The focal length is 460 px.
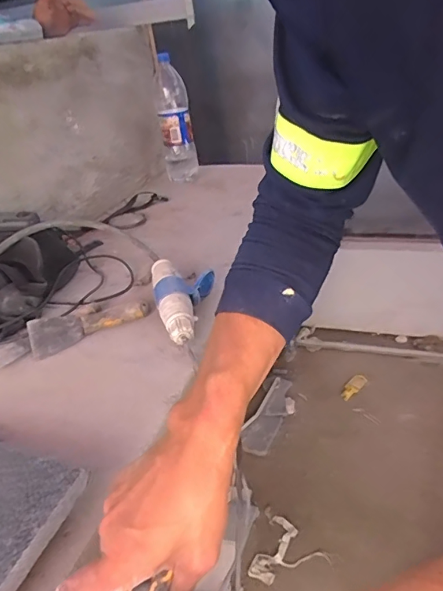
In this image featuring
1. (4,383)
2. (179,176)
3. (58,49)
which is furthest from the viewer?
(179,176)

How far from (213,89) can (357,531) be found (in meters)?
1.57

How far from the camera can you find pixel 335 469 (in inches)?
52.18

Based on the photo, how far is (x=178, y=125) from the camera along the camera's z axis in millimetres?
1230

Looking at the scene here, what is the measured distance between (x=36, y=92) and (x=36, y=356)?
577mm

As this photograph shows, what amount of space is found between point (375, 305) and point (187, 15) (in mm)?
1155

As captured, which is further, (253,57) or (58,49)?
(253,57)

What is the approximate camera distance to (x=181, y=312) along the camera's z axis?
64.3cm

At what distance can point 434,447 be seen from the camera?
1.32 m

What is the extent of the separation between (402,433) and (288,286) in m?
1.22

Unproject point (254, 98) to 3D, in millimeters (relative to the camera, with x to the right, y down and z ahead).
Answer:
(138, -837, 1933)

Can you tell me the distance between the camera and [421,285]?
1661 mm

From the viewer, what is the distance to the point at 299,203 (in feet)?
1.28

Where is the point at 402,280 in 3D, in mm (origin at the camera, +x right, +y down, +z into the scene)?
(657, -56, 1658)

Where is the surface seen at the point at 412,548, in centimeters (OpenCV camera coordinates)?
(44.1, 58.6, 105.6)

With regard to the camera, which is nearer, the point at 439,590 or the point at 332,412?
the point at 439,590

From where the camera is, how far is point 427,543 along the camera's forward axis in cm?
105.8

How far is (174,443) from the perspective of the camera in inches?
13.28

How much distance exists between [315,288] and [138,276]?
1.613 ft

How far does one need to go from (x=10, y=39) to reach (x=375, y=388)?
1.43 meters

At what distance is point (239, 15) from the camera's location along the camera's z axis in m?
1.77

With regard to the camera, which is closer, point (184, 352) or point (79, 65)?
point (184, 352)

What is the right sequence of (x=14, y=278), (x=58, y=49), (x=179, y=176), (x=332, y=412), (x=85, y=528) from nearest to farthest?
1. (x=85, y=528)
2. (x=14, y=278)
3. (x=58, y=49)
4. (x=179, y=176)
5. (x=332, y=412)
